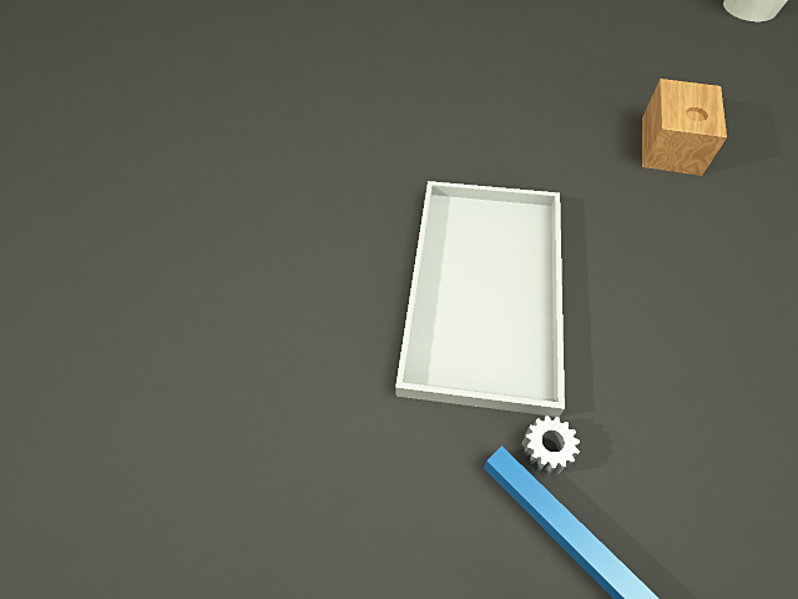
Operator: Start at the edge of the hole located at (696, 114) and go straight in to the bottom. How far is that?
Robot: Approx. 0.4 cm
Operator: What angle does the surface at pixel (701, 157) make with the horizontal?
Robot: Approx. 90 deg
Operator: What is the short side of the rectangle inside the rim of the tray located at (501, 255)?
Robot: Approx. 9.5 cm
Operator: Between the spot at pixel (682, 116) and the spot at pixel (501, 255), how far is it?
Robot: Approx. 18.2 cm
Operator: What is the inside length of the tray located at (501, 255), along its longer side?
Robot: Approx. 16.7 cm
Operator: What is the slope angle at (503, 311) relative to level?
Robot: Approx. 0 deg
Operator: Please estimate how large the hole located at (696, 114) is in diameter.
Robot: Approx. 1.7 cm
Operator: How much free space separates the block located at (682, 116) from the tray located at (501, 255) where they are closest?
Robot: Approx. 8.8 cm
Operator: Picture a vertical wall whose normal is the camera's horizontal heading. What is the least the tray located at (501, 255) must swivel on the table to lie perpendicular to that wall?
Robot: Approx. 10 deg
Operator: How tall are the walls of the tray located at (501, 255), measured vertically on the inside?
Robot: Approx. 1.1 cm
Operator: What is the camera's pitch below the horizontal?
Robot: Approx. 58 deg
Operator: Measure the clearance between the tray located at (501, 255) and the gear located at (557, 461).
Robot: Approx. 0.6 cm
